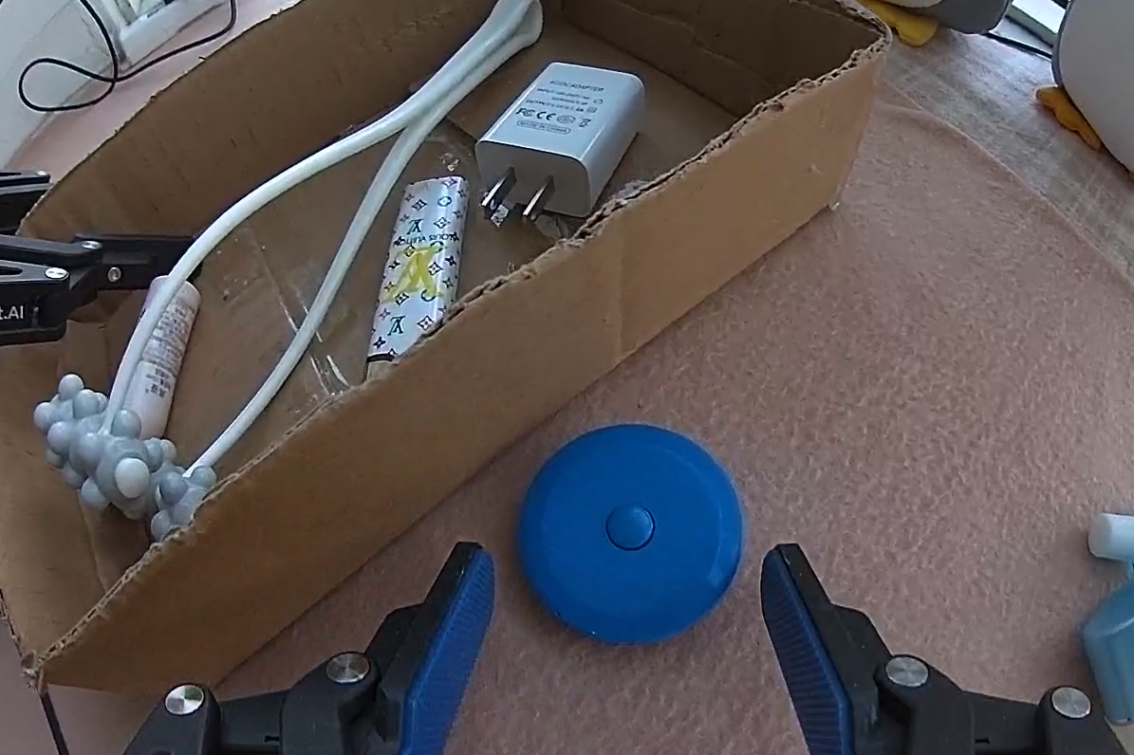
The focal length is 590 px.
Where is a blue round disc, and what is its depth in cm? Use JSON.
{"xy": [630, 526], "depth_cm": 12.4}
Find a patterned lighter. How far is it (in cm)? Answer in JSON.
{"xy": [419, 287], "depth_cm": 14.8}
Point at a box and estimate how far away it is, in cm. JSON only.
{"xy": [756, 68], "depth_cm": 16.8}
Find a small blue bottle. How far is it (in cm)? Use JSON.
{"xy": [1115, 535], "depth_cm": 11.8}
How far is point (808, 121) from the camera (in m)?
0.113
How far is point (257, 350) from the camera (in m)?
0.153
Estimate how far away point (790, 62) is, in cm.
15.5
